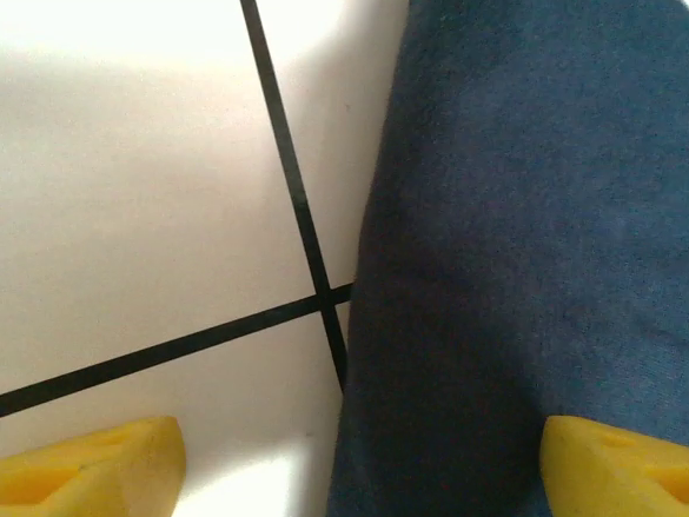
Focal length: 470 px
Query: If I'm looking through this camera, how far away is the point at <57, 462>?
Result: approximately 7 cm
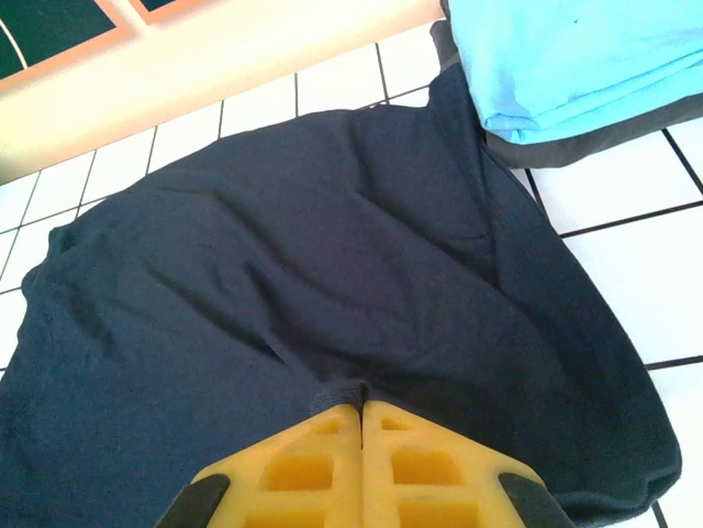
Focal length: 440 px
Query: If I'm looking through this camera, how far away is the point at <70, 419>?
Result: approximately 38 cm
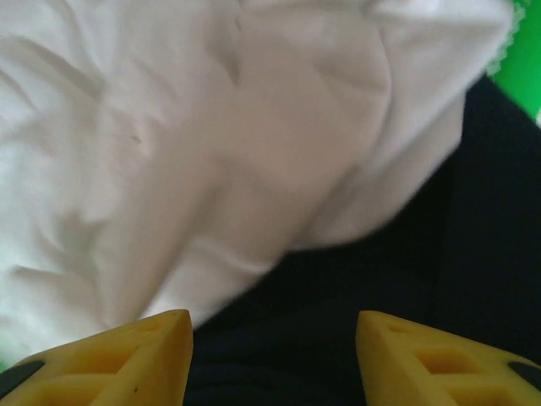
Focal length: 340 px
Query: If I'm looking through this camera, how far away is the point at <88, 383>?
Result: approximately 6 cm
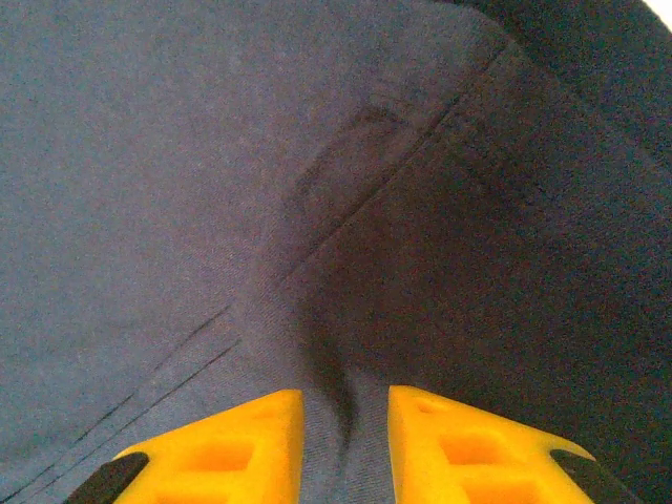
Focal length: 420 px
Query: If I'm looking through this camera, how far away is the point at <239, 213>?
Result: approximately 13 cm
